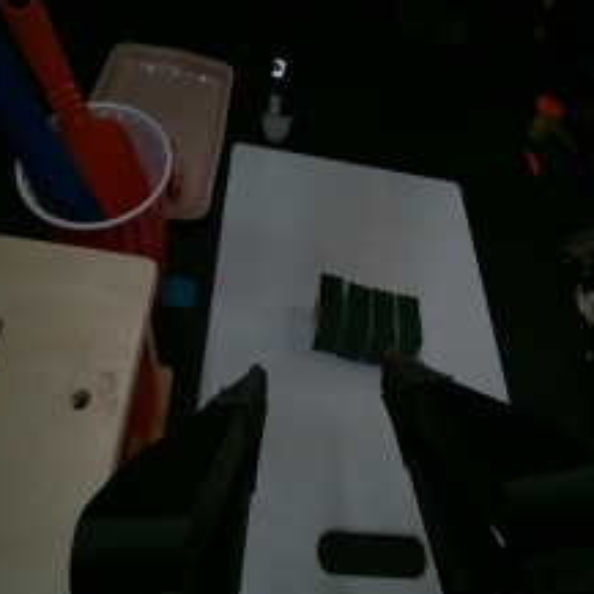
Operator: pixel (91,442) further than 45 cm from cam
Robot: No.
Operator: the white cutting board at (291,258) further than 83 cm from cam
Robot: No.
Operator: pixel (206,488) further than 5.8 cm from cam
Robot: Yes.
